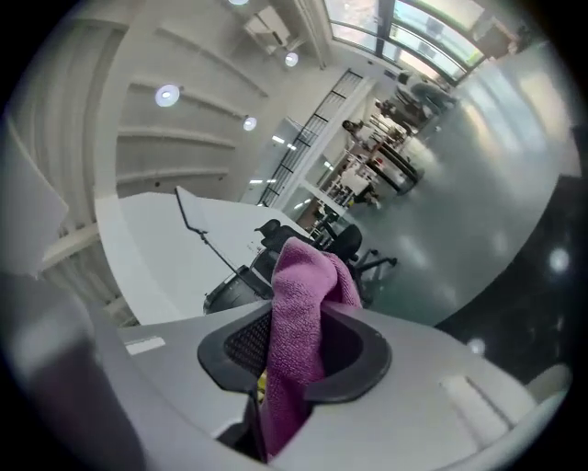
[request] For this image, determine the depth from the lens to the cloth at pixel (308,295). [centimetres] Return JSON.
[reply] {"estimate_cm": 8.6}
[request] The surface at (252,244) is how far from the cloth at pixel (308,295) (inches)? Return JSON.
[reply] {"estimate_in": 89.7}
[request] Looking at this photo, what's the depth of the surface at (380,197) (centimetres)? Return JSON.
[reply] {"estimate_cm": 271.9}
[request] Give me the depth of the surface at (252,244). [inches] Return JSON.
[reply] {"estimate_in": 88.2}
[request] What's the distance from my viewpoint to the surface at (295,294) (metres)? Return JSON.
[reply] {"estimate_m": 0.086}
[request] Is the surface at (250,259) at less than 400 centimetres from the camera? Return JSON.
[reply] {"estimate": true}
